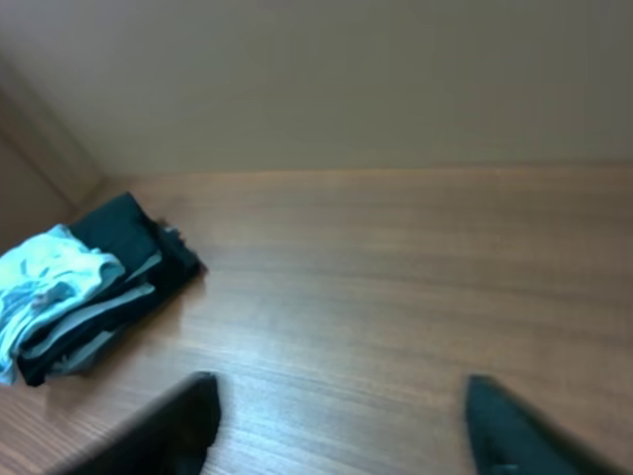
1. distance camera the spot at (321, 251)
66 centimetres
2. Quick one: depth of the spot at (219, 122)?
79 centimetres
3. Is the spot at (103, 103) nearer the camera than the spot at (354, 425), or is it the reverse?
The spot at (354, 425)
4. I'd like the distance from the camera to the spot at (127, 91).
82 centimetres
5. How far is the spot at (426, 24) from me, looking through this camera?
52 centimetres
